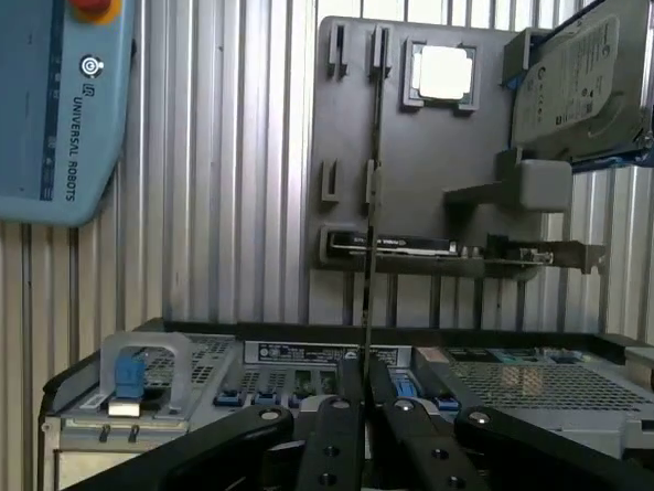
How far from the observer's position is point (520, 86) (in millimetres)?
364

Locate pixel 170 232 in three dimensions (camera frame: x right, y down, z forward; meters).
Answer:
(-0.135, -0.011, 0.374)

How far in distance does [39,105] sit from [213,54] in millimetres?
142

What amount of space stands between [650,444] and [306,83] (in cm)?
35.0

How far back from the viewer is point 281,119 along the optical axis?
0.377 metres

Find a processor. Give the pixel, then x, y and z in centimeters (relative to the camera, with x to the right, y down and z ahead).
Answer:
[445,72], at (9.8, -14.4, 36.1)

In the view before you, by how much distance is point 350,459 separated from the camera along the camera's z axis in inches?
3.28

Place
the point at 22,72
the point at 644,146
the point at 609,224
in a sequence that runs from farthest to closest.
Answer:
the point at 609,224, the point at 22,72, the point at 644,146

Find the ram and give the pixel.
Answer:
[372,203]

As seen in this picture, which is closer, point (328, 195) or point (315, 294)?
point (328, 195)

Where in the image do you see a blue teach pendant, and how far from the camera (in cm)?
[50,92], 32.9 cm

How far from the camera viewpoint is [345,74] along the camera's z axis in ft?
1.206

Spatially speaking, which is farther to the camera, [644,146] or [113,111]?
[113,111]

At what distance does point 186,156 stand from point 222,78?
0.241 feet

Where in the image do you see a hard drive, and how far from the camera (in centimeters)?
(590, 81), 27.8 centimeters

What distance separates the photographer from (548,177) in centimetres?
24.3

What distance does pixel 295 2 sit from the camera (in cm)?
37.5

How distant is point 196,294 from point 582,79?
333mm

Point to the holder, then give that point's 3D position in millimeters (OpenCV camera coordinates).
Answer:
(414, 147), at (75, -84, 375)

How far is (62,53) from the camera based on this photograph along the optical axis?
32.4cm

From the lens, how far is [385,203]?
0.376 meters

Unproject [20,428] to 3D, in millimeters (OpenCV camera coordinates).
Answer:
(-267, 159, 370)
